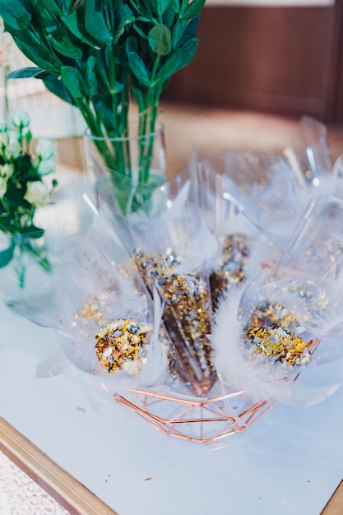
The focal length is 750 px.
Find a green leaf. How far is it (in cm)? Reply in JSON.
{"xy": [36, 52], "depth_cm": 82.9}
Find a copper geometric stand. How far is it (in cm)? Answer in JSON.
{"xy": [196, 414], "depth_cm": 75.2}
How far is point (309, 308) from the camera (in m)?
0.703
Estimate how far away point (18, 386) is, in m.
0.801
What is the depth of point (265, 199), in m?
0.951
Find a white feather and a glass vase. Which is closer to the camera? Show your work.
White feather: at (251, 365), depth ≈ 67.1 cm
Glass vase: at (127, 164), depth ≈ 96.3 cm
Comparison: 67.1 < 96.3
Answer: white feather
